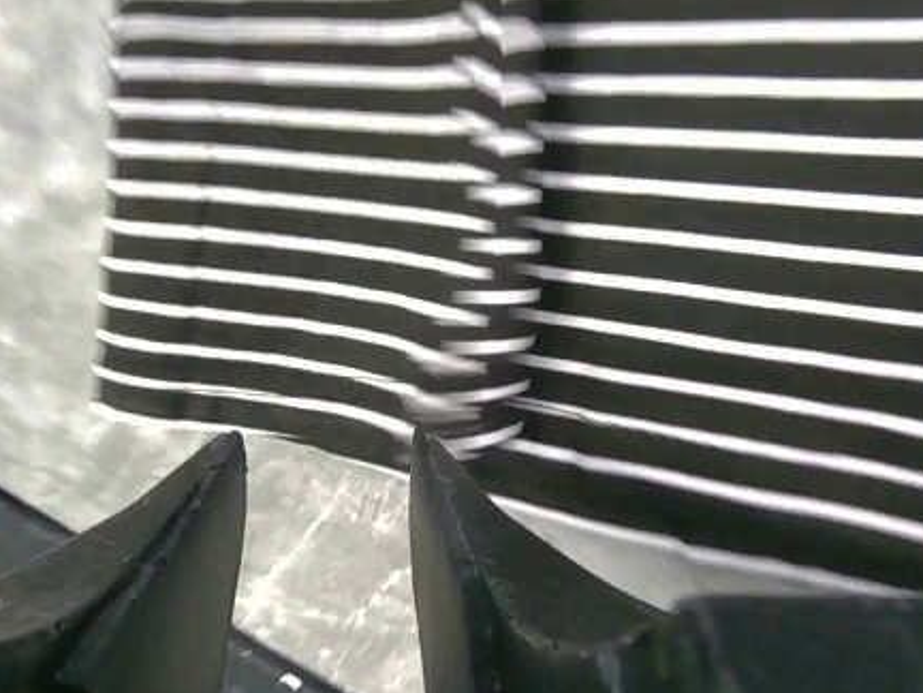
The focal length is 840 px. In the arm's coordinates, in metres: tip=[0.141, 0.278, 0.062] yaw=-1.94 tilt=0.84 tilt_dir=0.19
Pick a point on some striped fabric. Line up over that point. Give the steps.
Striped fabric: at (590, 161)
Going straight down, the gripper lands at: (455, 394)
Error right in the image: about 0.029 m
Error up in the image: about 0.053 m
Image right, in the arm's axes = (cos(yaw), sin(yaw)) = (cos(-1.94), sin(-1.94)) = (-0.361, -0.933)
Image up, in the arm's axes = (-sin(yaw), cos(yaw)) = (0.933, -0.361)
Move = error right * image right + error up * image up = 0.029 * (-0.361, -0.933) + 0.053 * (0.933, -0.361) = (0.039, -0.046) m
Target = tip + move = (0.141, 0.278) + (0.039, -0.046) = (0.180, 0.232) m
Length of the move = sqrt(0.039^2 + (-0.046)^2) = 0.060 m
Lined up already (within 0.02 m)? 0.060 >= 0.02, so no
